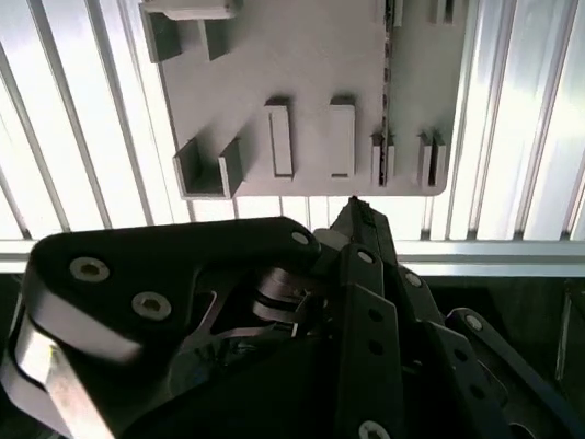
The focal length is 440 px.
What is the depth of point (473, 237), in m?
0.375
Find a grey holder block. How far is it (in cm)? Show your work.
Position in the image: (203, 181)
Edges: (176, 170), (241, 166)
Size in the image = sqrt((241 - 176)^2 + (170 - 166)^2) = 65 px
Physical size: about 4.8 cm
Distance from the camera = focal length * physical size / size in the image = 440 * 4.8 / 65 = 32.5 cm
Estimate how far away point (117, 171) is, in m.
0.354
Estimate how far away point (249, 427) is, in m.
0.065
